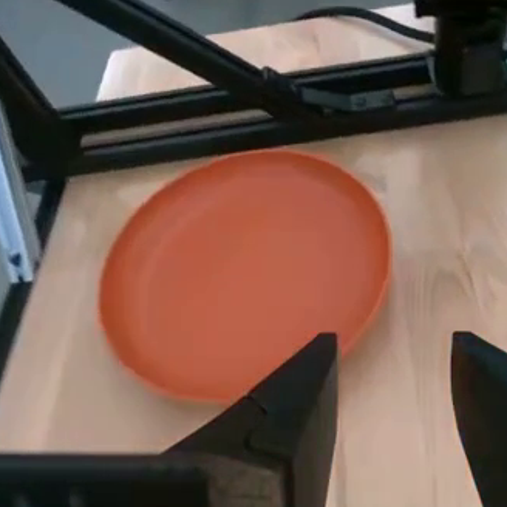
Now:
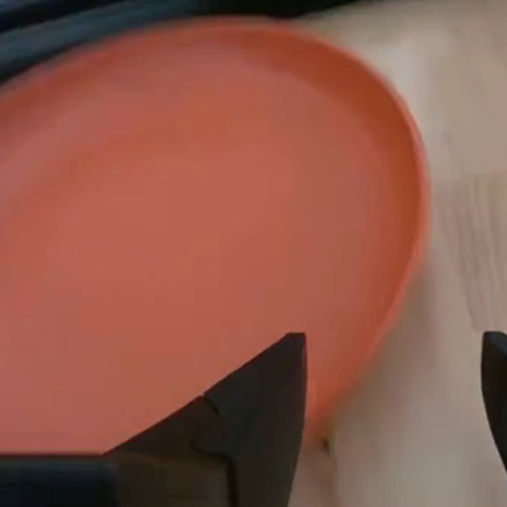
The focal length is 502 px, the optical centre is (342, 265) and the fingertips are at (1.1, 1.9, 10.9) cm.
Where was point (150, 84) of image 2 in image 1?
[252, 179]
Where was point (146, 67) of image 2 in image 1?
[251, 169]
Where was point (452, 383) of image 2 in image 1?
[402, 377]
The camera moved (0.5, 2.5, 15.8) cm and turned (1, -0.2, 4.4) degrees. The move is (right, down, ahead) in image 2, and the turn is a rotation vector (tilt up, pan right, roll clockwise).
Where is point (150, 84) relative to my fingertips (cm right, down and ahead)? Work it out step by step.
Match in image 1: (252, 179)
Lens distortion: small
Without the rotation = (252, 179) rotated by (-1, 0.2, -4.4) degrees = (248, 195)
Disparity in y = 195 - 84 = 111 px
Pixels from centre = 195 - 265 = -70 px
Depth = (focal length * move down - pixels from centre * move ahead) / disparity = (502 * 2.5 - (-70) * 15.8) / 111 = (1255 - (-1106)) / 111 = 2361 / 111 = 21.3 cm
Right of the camera = (x - centre x) * depth / focal length = (150 - 342) * 21.3 / 502 = -8.1 cm
Down from the camera = (y - centre y) * depth / focal length = (84 - 265) * 21.3 / 502 = -7.7 cm
Offset = (right, down, depth) - fingertips = (-8.1, -7.7, 21.3) - (1.1, 1.9, 10.9) = (-9.2, -9.6, 10.4) cm
Would closing now pinch that exact spot? no
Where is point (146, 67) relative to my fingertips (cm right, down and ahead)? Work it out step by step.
Match in image 1: (251, 169)
Lens distortion: small
Without the rotation = (251, 169) rotated by (-1, 0.2, -4.4) degrees = (246, 185)
Disparity in y = 185 - 67 = 118 px
Pixels from centre = 185 - 265 = -80 px
Depth = (focal length * move down - pixels from centre * move ahead) / disparity = (502 * 2.5 - (-80) * 15.8) / 118 = (1255 - (-1264)) / 118 = 2519 / 118 = 21.3 cm
Right of the camera ≈ -8.5 cm
Down from the camera ≈ -8.5 cm
Offset = (right, down, depth) - fingertips = (-8.5, -8.5, 21.3) - (1.1, 1.9, 10.9) = (-9.6, -10.4, 10.4) cm
Would closing now pinch that exact spot? no
